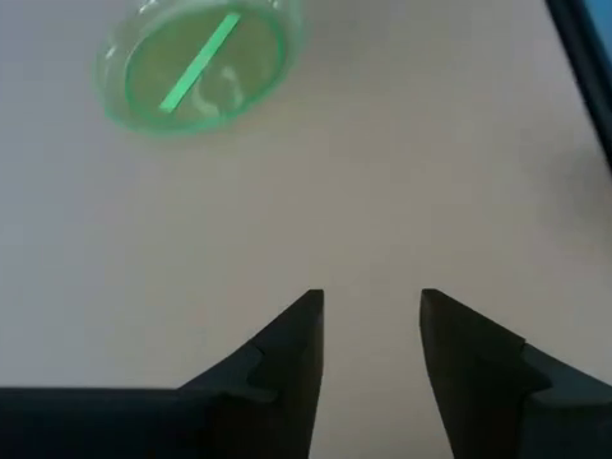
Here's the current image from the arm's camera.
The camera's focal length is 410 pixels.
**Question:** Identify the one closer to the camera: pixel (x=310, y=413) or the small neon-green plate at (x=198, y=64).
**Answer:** Pixel (x=310, y=413).

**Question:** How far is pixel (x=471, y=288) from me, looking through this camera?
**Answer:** Approximately 21.0 centimeters.

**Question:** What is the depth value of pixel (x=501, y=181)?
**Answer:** Its depth is about 23.1 centimeters.

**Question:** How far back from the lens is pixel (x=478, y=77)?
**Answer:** About 26.3 centimeters.

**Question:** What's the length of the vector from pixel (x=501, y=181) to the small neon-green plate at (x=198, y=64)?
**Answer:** About 23.3 centimeters, straight-line.

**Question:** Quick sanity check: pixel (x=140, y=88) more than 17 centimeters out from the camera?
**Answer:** Yep

